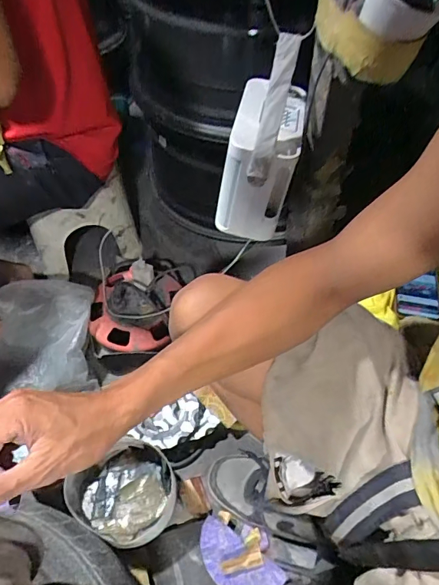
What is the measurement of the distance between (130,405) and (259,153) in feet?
1.169

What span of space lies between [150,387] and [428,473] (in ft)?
0.854

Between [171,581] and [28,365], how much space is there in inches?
17.27

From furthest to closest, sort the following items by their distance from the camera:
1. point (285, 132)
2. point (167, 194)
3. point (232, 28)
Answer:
1. point (167, 194)
2. point (232, 28)
3. point (285, 132)

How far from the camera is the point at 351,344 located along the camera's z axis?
18.81 inches

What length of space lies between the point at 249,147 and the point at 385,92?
19.1 centimetres

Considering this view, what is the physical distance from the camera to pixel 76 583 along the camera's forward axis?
51.4 cm

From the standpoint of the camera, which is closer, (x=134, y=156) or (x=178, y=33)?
(x=178, y=33)

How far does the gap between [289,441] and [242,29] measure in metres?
0.688

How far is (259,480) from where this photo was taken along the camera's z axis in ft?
2.274

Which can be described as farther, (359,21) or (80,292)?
(80,292)

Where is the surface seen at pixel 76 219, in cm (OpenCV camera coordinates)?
(-29.2, -14.9, 88.2)

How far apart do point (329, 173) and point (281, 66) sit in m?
0.172

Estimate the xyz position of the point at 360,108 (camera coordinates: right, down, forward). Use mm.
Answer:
(184, -240, 565)

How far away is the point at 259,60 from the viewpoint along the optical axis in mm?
771

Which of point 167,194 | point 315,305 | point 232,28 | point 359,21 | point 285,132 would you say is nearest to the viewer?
point 315,305

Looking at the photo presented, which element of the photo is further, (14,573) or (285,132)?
(285,132)

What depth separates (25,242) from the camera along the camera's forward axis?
40.86 inches

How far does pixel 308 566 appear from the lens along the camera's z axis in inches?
25.96

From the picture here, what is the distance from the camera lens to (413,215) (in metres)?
0.336

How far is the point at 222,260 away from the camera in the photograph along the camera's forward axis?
1.011 m

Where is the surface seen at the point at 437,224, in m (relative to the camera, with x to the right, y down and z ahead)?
(0.167, -0.052, 0.331)

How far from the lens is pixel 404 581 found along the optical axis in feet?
1.317
